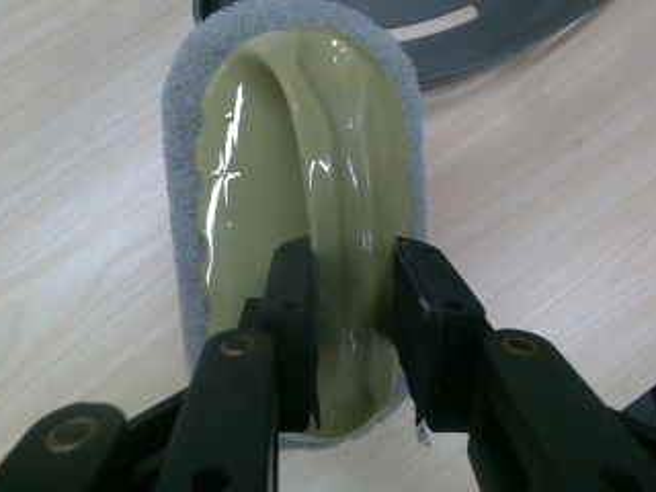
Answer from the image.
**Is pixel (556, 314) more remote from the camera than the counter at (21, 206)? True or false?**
true

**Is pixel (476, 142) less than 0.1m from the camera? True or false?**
false

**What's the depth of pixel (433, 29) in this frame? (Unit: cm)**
Around 23.4cm.

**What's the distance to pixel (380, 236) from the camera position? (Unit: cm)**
I'd say 10.4cm.

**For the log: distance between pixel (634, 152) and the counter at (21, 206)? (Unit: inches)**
Straight line: 13.0in.

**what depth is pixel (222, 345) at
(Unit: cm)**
I'd estimate 7.1cm.

